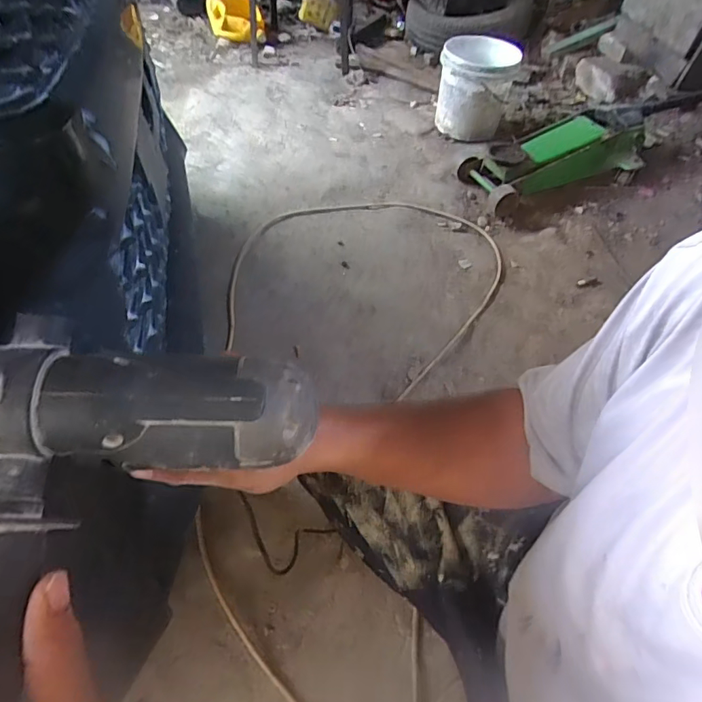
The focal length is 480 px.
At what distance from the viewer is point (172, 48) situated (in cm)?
217.6

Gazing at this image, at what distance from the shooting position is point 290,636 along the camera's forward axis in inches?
30.37

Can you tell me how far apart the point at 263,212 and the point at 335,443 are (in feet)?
4.178

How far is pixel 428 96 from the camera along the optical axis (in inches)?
73.73

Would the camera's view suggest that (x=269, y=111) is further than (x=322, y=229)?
Yes

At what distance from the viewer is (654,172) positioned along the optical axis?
1.432 metres

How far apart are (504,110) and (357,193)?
2.207 feet

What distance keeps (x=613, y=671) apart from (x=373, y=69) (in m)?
2.249

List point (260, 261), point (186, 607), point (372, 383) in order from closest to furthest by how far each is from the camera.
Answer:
point (186, 607)
point (372, 383)
point (260, 261)

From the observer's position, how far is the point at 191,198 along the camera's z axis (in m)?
1.409

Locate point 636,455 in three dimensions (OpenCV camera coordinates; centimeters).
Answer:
(15.6, 5.7, 26.4)

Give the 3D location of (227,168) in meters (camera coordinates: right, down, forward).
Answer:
(-0.370, -0.545, 1.444)

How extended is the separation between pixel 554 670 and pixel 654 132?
5.522ft

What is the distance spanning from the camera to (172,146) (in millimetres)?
1303

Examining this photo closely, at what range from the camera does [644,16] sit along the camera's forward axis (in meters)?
1.619

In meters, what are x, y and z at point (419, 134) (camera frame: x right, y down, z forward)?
(0.246, -0.774, 1.724)

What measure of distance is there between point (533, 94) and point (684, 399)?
202.1 centimetres

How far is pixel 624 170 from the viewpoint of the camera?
4.707 feet

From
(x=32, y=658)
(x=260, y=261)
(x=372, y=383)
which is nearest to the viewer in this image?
(x=32, y=658)

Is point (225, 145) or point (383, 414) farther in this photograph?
point (225, 145)

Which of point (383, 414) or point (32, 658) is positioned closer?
point (32, 658)

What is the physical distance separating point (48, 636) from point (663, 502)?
0.287m

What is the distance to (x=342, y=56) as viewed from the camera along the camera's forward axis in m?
2.077
